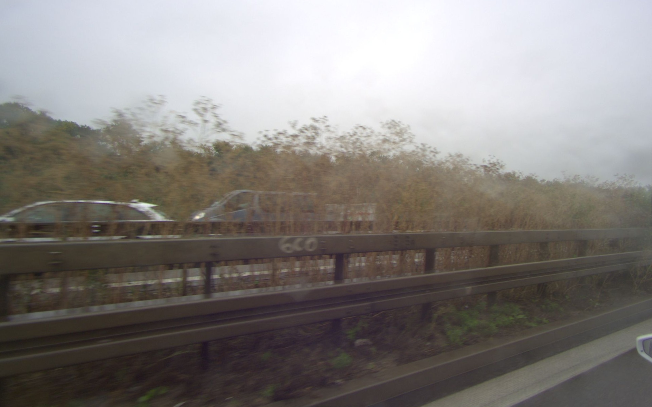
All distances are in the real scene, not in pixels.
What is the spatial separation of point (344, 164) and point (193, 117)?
6.30 ft

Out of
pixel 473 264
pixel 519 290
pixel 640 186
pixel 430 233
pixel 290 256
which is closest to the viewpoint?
pixel 290 256

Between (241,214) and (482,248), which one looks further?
(482,248)

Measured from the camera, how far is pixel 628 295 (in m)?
5.69

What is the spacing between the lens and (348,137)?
464 centimetres

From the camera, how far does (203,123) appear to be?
135 inches

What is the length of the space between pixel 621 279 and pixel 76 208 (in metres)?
8.76

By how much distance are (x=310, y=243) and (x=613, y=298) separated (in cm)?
523

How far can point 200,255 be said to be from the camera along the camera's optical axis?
2637 mm

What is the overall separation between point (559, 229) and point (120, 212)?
6523 mm

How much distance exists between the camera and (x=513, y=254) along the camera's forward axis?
5.62 m

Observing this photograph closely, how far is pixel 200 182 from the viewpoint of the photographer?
3.18 meters

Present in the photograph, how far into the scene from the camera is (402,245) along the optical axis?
3792 mm

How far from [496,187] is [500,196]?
202 mm

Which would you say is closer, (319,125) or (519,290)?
(319,125)

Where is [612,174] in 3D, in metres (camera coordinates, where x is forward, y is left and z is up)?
(8.96, -7.63, 0.80)

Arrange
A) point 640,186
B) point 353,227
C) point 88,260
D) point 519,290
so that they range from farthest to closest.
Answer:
point 640,186 → point 519,290 → point 353,227 → point 88,260

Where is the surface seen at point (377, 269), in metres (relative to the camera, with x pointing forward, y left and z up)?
(4.69, -0.69, -0.85)

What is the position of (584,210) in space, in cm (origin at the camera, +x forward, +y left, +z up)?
(616, -472, -7)

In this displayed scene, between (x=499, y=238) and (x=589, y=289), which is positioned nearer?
(x=499, y=238)

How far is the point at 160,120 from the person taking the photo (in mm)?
3237

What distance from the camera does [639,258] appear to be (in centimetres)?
654

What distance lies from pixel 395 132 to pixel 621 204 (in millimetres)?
6241
